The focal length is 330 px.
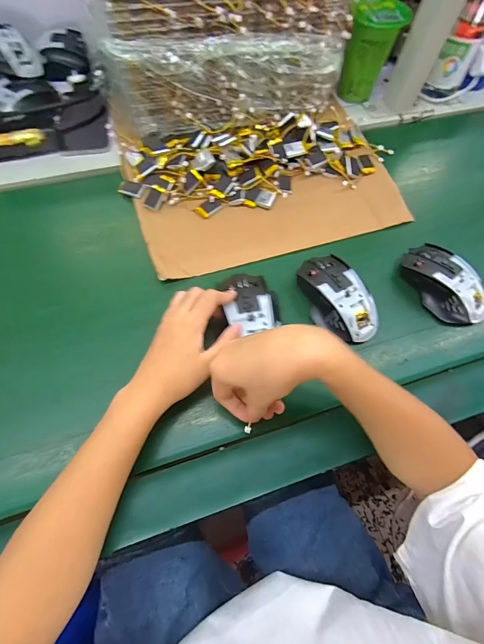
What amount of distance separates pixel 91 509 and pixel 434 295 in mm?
425

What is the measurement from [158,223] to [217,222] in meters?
0.077

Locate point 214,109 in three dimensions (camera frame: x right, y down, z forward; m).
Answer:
(-0.041, -0.311, 0.492)

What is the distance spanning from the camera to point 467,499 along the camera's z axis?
0.908 ft

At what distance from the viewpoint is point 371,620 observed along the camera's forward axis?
0.269 m

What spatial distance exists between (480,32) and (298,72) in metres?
0.309

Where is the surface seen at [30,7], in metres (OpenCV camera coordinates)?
(-0.333, -0.495, 0.538)

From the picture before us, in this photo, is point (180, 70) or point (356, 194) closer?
point (180, 70)

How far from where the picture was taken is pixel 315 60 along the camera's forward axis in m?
0.459

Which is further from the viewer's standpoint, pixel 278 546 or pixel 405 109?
pixel 405 109

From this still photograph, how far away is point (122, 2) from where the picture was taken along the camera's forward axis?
36.2cm

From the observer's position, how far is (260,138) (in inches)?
18.97

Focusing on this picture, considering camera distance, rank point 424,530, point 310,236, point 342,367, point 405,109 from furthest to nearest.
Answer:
point 405,109 → point 310,236 → point 424,530 → point 342,367

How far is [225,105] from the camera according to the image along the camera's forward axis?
0.489m

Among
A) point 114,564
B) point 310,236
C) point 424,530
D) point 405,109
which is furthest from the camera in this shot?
point 405,109

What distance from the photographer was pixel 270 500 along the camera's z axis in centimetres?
39.5

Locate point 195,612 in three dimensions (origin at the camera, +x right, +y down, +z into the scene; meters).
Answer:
(-0.053, 0.335, 0.379)

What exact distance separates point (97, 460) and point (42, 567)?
79 millimetres

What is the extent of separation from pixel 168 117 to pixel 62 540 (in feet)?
1.709

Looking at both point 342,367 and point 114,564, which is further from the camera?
point 114,564

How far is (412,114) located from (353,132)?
14.2cm

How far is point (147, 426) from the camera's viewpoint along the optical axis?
0.301 metres

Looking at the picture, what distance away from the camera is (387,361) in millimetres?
380
